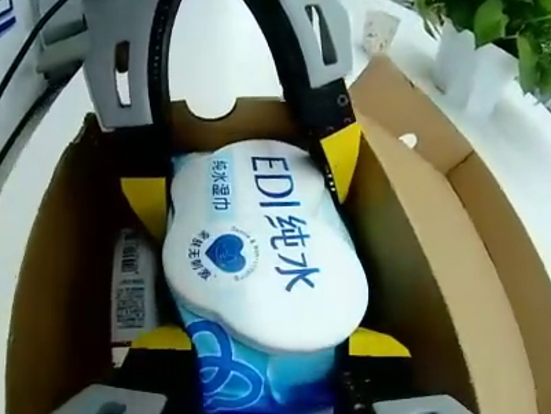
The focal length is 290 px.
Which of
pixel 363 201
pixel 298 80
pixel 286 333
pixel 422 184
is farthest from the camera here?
pixel 422 184

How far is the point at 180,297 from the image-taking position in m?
0.091

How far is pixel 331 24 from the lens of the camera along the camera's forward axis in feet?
0.317

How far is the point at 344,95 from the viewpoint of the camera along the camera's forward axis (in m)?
0.115

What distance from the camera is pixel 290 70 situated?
10.8 cm

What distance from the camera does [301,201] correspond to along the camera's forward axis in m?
0.124

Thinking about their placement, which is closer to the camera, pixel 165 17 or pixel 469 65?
pixel 165 17

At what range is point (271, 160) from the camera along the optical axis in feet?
0.457

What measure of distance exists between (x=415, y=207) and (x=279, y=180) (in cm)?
6.5

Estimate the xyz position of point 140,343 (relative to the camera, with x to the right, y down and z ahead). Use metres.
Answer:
(-0.044, 0.045, 0.080)

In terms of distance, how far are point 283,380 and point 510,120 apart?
0.608 meters

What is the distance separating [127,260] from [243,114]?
0.106m

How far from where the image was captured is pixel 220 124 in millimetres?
157

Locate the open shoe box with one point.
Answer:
(465,237)

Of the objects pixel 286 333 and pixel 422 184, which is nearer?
pixel 286 333

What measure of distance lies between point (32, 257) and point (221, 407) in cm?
8.9

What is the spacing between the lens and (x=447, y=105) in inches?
15.20

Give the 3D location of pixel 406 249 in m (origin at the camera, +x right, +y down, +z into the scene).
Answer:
(0.054, 0.018, 0.111)
